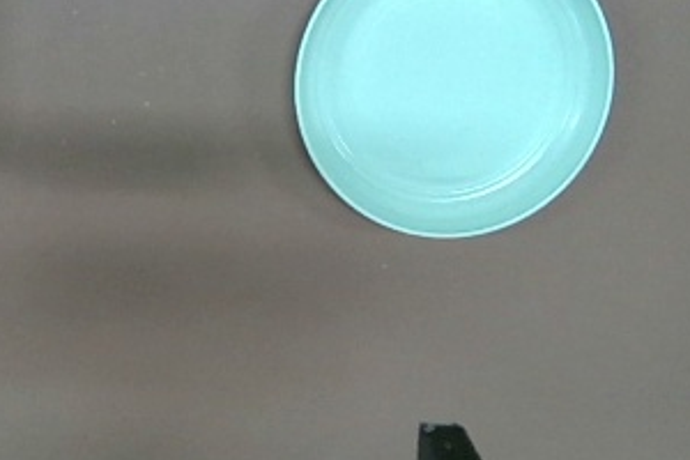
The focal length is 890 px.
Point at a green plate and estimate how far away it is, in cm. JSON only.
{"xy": [454, 74], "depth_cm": 56.7}
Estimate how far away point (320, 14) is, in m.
0.548
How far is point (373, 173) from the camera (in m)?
0.576
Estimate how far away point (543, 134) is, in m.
0.571
